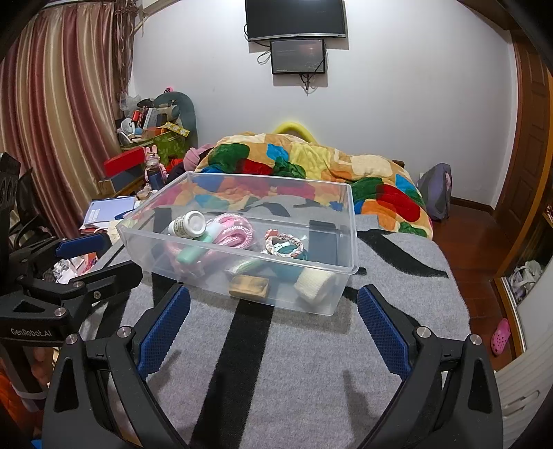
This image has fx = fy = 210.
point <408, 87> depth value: 110 cm
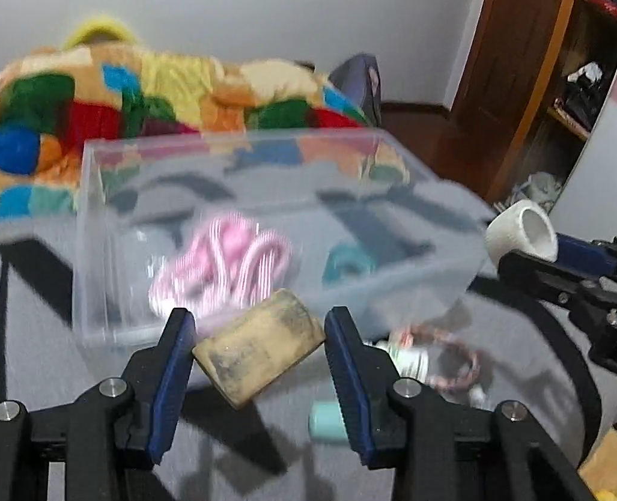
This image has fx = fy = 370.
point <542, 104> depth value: 116 cm
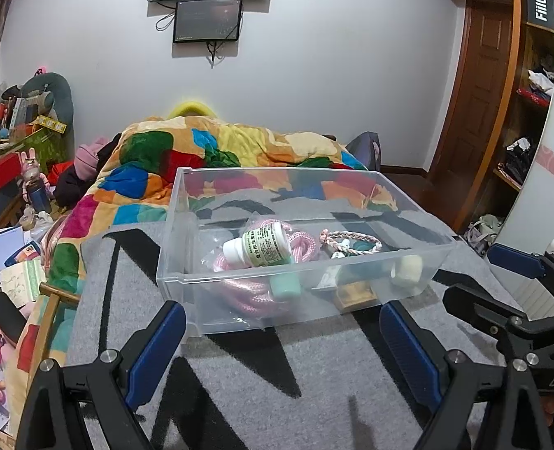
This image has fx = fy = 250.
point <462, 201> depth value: 179 cm
